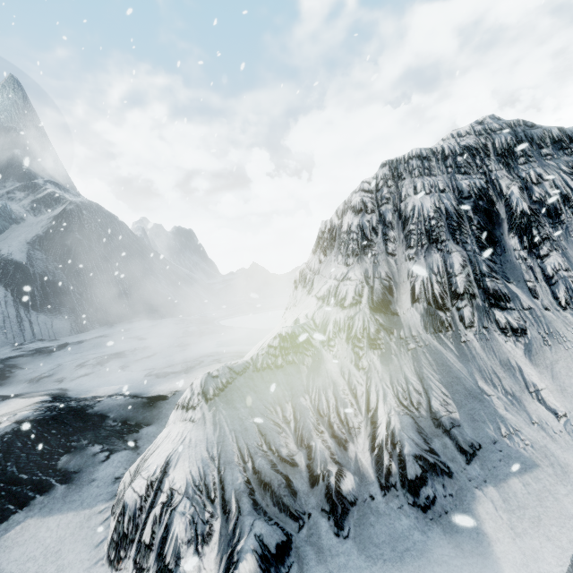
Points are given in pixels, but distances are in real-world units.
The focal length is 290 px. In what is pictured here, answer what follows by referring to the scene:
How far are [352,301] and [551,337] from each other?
2.63 meters

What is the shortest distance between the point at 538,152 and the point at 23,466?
986cm

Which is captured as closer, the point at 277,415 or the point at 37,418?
the point at 277,415

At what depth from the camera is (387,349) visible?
4.08 meters

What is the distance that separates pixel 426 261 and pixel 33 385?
1095cm

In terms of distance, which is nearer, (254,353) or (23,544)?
(23,544)

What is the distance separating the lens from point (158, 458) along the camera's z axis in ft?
9.68

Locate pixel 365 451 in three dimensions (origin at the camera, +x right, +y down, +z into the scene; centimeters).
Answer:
(84, 175, 304)

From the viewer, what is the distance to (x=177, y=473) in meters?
2.72

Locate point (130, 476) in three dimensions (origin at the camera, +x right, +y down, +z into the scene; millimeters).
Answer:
(-1759, 2143, 3227)

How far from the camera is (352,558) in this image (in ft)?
7.54

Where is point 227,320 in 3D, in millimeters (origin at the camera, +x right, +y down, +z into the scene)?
(-3787, 2168, 18500)

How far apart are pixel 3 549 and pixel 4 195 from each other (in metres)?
34.2

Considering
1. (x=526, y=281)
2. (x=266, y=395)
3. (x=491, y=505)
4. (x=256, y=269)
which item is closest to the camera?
(x=491, y=505)

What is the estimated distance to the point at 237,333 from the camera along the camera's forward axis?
12.8m

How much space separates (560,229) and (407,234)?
7.67 ft

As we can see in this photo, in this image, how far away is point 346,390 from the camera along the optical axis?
145 inches

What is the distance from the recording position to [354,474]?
283 cm

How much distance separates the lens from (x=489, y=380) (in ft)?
11.9

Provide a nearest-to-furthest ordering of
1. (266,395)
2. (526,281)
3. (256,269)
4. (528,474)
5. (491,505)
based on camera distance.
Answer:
(491,505) < (528,474) < (266,395) < (526,281) < (256,269)

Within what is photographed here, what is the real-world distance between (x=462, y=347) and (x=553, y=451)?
141 cm

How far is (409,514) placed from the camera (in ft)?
8.32

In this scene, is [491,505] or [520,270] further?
[520,270]
